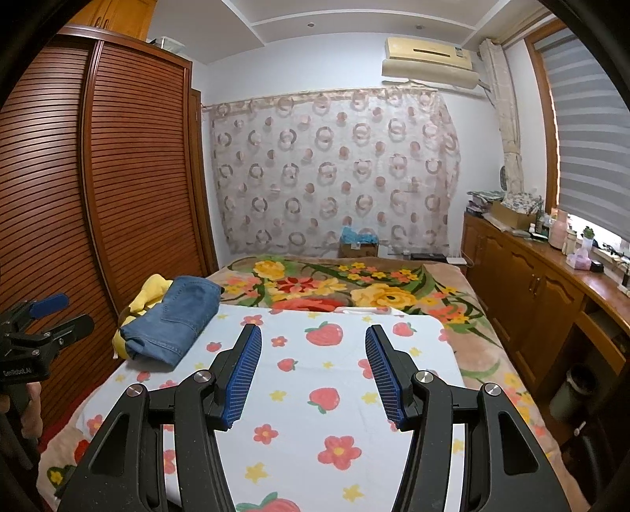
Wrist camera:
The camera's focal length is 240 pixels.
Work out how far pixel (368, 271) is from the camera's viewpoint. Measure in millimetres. 1552 millimetres
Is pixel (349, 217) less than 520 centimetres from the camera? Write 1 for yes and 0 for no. 1
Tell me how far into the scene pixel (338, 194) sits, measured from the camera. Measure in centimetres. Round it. 213 centimetres
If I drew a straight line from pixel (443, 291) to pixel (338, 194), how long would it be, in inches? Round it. 51 inches
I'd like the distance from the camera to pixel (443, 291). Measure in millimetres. 1227 millimetres
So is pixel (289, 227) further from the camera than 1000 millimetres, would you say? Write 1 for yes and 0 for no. 1
